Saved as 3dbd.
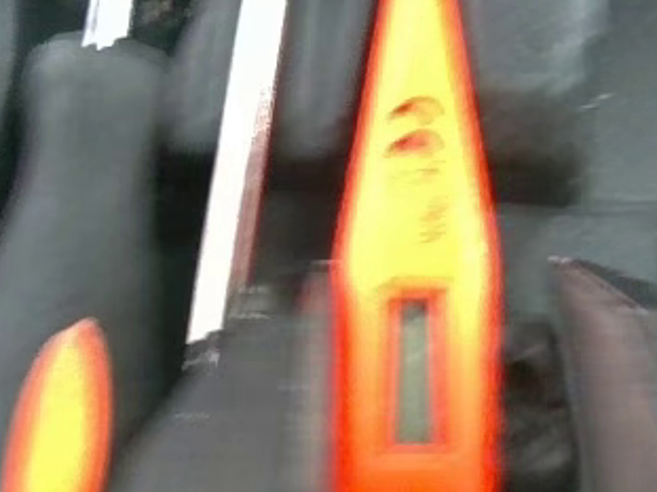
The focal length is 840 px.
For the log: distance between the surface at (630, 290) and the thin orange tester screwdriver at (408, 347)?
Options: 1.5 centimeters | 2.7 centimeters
2.7 centimeters
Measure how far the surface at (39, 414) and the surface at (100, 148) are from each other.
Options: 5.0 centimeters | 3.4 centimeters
3.4 centimeters
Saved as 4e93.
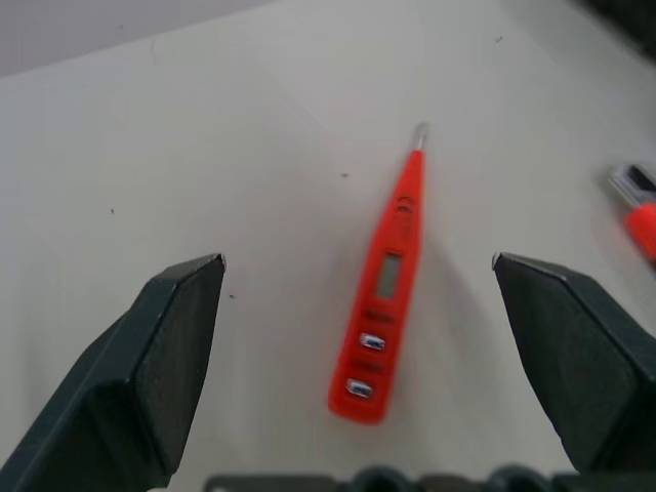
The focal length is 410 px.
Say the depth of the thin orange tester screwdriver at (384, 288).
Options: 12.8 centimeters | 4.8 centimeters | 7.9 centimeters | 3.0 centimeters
12.8 centimeters
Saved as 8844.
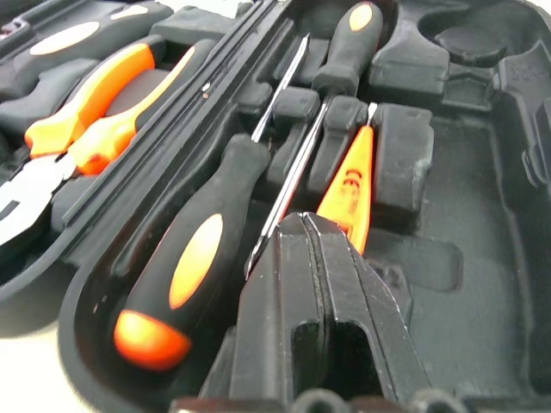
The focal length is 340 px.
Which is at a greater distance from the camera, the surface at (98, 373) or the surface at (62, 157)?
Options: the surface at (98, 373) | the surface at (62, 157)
the surface at (62, 157)
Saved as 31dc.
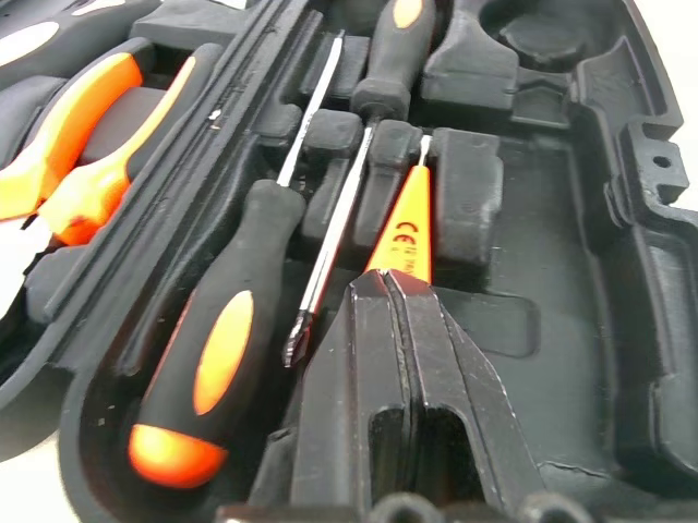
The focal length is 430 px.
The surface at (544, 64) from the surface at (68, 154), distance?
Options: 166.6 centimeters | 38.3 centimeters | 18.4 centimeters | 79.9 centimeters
18.4 centimeters
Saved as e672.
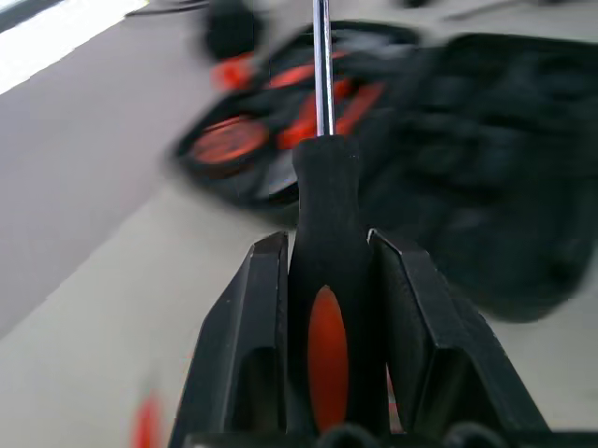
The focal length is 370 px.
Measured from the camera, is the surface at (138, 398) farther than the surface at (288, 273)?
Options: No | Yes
Yes
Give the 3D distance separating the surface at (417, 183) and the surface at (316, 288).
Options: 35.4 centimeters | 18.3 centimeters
18.3 centimeters
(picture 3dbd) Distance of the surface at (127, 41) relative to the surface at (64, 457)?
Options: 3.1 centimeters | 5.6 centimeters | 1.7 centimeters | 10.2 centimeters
5.6 centimeters
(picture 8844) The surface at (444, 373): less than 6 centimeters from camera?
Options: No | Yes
No
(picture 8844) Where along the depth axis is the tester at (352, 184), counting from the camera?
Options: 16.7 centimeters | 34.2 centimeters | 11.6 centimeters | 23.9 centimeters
11.6 centimeters
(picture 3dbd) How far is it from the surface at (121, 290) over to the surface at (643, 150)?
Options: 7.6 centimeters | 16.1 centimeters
7.6 centimeters
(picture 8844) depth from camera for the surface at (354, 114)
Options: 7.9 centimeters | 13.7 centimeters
13.7 centimeters
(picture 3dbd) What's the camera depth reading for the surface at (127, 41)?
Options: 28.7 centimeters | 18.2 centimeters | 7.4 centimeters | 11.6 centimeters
11.6 centimeters
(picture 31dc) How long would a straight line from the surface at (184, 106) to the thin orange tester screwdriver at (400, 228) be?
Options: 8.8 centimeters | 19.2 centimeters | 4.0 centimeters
8.8 centimeters
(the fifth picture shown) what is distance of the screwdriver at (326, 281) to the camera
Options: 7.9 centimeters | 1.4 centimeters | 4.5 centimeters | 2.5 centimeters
7.9 centimeters
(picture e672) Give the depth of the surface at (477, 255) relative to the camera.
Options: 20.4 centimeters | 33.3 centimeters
20.4 centimeters
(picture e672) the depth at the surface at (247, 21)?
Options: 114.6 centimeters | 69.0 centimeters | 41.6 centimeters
41.6 centimeters
